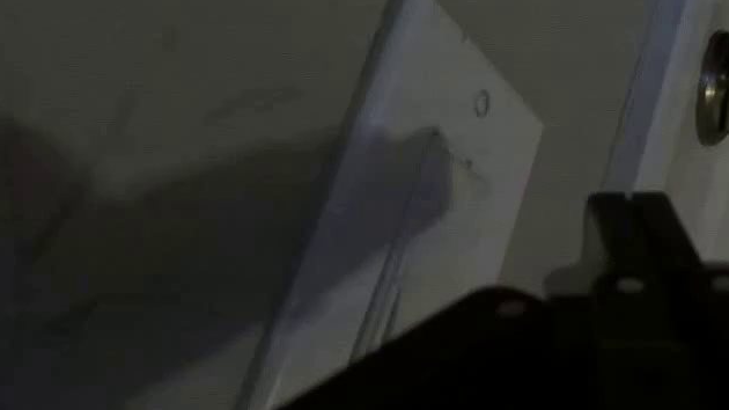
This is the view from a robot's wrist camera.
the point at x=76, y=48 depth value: 13 cm
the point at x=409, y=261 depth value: 21 cm
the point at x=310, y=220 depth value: 18 cm
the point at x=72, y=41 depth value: 13 cm
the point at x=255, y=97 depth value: 16 cm
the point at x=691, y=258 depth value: 14 cm
